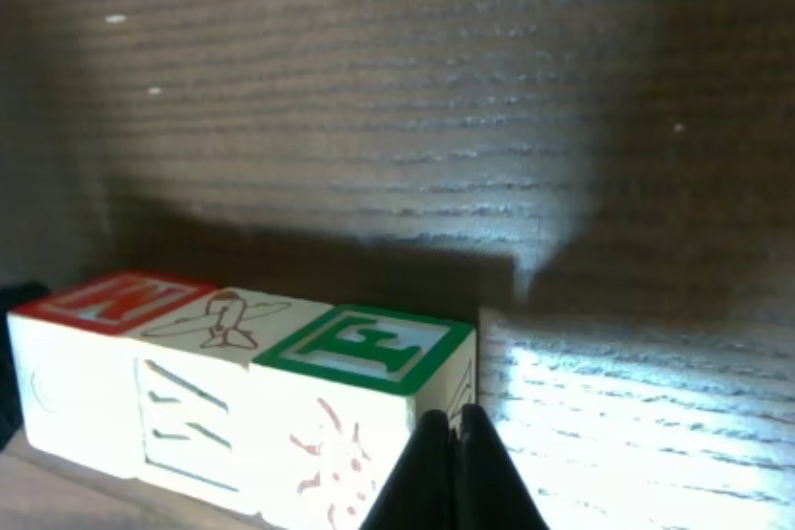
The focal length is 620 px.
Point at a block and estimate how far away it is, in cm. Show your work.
Location: (376, 366)
Edges: (263, 492), (423, 317)
Apparent size = sqrt((423 - 263)^2 + (492 - 317)^2) = 237 px
Real size: about 4.0 cm
Distance from the camera = focal length * real size / apparent size = 620 * 4.0 / 237 = 10.5 cm
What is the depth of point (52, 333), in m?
0.117
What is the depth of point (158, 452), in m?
0.113
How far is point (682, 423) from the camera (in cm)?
10.5
